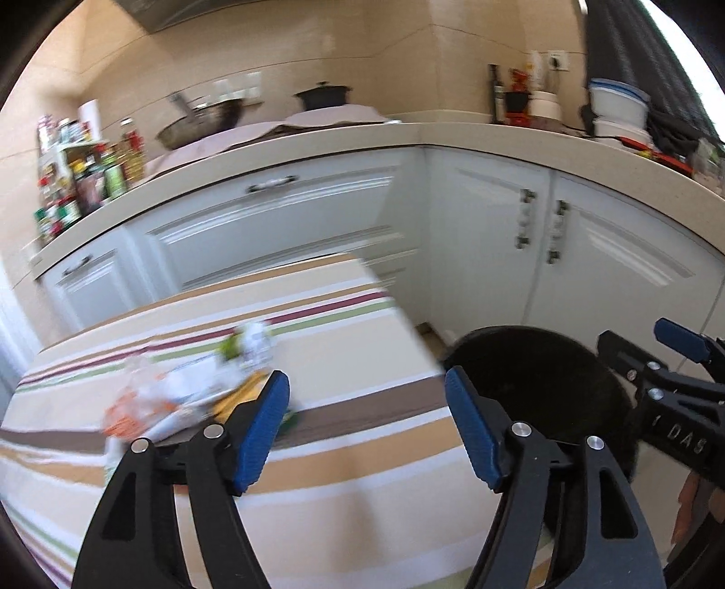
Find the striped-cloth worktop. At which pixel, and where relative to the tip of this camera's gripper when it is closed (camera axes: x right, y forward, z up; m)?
(362, 498), offset (-0.002, 0.002, -0.078)

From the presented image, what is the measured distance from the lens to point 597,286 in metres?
0.344

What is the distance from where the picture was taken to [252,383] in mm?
183

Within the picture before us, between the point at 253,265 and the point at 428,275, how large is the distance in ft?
1.802

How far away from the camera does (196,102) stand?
1.919 ft

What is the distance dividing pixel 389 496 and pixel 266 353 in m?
0.159

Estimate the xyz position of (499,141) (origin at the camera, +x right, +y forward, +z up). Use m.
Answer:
(0.248, 0.414, 0.306)

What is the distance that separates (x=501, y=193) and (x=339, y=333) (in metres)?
0.460

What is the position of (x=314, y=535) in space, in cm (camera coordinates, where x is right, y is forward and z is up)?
(-3.0, 11.4, -13.0)

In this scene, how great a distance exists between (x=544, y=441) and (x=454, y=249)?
27.99 inches

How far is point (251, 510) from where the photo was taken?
4.92 inches

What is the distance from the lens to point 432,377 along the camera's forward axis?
202 mm

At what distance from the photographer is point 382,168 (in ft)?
2.154

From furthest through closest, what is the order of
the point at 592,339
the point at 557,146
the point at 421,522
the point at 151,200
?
the point at 151,200, the point at 592,339, the point at 557,146, the point at 421,522

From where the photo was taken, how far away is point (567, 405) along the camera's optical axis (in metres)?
0.299

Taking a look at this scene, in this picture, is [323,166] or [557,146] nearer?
[557,146]

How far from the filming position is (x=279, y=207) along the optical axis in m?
0.618

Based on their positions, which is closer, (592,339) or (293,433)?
(293,433)
